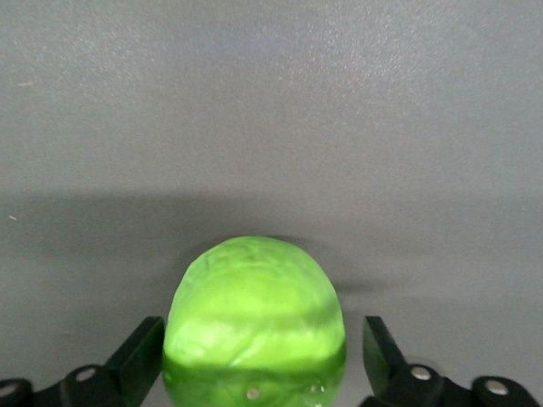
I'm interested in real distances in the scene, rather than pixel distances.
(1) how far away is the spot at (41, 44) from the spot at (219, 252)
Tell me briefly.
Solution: Roughly 0.119 meters in a straight line.
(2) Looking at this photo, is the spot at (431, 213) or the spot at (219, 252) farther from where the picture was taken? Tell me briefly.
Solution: Looks like the spot at (431, 213).
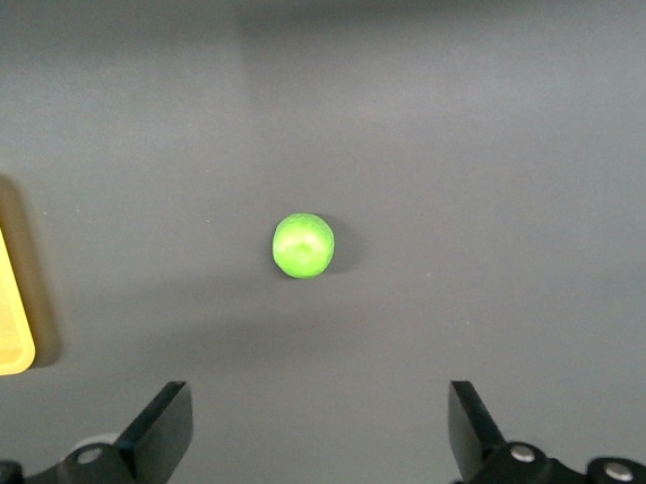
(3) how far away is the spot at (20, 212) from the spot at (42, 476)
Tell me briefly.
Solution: Roughly 0.554 meters in a straight line.
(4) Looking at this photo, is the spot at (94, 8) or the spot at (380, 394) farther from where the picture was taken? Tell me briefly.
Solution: Looks like the spot at (380, 394).
